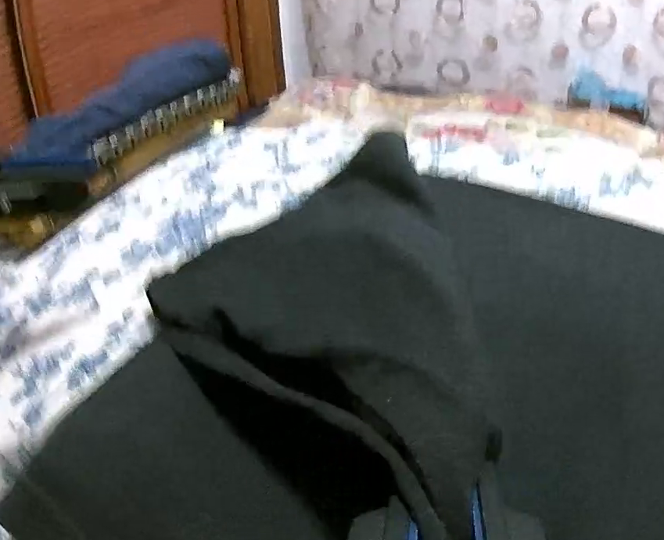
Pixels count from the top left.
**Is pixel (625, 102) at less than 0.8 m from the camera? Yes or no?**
No

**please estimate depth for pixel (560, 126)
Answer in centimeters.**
Roughly 111.9 cm from the viewpoint.

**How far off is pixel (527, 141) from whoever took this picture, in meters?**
The camera is 1.044 m from pixel (527, 141).

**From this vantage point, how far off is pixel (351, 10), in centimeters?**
The camera is 196.9 cm from pixel (351, 10).

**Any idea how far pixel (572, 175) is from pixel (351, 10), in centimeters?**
Just about 150.4 cm.

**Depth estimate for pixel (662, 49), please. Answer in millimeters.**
Around 1392 mm.

